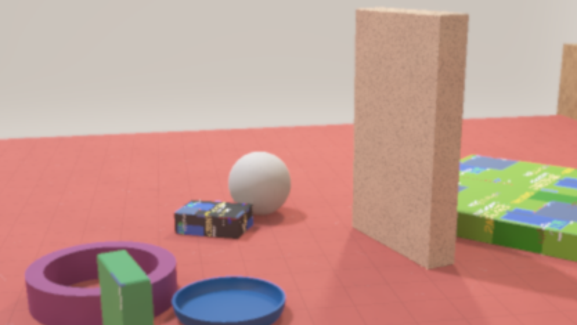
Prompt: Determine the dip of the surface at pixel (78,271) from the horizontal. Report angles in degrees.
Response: 90

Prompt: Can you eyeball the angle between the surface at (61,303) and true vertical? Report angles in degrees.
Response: 0

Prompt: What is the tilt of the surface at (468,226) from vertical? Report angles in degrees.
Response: 0

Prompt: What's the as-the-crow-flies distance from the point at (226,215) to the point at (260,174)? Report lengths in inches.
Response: 2.1

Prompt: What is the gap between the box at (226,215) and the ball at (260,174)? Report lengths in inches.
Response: 0.2

